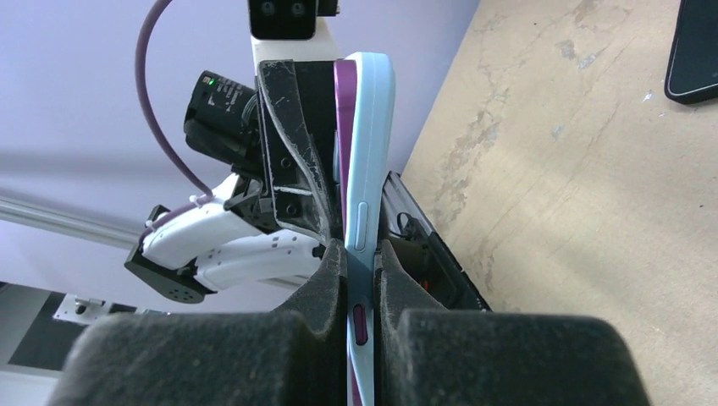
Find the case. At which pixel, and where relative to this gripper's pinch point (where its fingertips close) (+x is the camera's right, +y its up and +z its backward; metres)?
(368, 144), offset (0.002, 0.034, 0.041)

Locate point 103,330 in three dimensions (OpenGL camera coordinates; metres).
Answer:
(-0.025, -0.011, -0.034)

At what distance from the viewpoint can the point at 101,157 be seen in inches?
25.92

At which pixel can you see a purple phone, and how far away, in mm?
(345,93), 112 mm

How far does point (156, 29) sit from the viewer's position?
578 mm

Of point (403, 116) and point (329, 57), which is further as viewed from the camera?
point (403, 116)

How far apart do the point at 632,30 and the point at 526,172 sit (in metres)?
0.147

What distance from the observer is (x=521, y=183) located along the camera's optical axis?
14.97 inches

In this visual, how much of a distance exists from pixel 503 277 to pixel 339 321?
33.2cm

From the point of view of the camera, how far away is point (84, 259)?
88.1 cm

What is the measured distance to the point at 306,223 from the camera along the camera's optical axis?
22.0 centimetres

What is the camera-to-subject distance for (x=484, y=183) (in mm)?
445

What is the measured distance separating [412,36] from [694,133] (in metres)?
0.493

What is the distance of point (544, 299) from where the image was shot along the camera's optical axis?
0.311 metres

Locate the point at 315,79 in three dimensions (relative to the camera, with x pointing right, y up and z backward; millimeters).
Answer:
(-32, 82, -231)

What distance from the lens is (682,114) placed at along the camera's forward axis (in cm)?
24.7

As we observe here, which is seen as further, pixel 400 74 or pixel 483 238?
pixel 400 74

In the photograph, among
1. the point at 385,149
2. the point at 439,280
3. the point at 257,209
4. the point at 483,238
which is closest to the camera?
the point at 385,149

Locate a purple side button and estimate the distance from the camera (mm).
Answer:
(360,324), 114 mm

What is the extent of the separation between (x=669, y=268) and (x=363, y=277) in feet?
0.726
